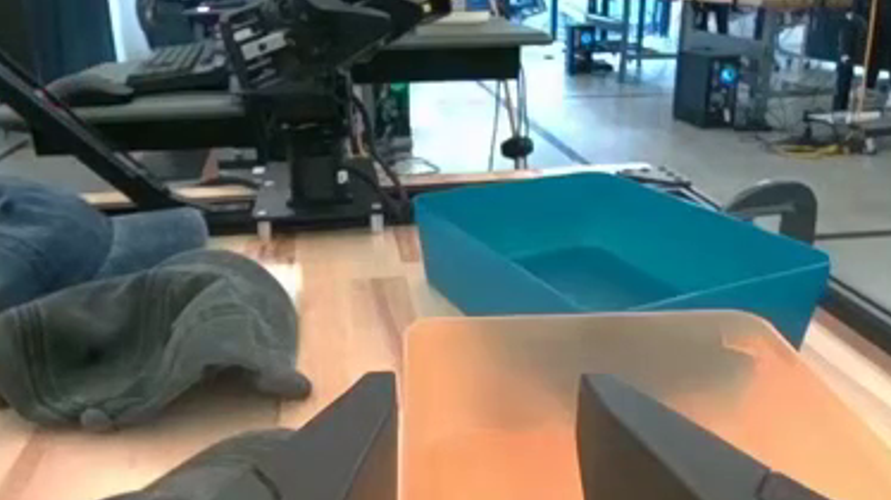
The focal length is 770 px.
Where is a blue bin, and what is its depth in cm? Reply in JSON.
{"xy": [580, 244], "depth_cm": 68.7}
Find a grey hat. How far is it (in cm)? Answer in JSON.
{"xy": [91, 353], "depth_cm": 46.4}
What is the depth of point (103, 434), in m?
0.428
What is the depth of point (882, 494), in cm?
29.8
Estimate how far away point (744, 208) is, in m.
0.696
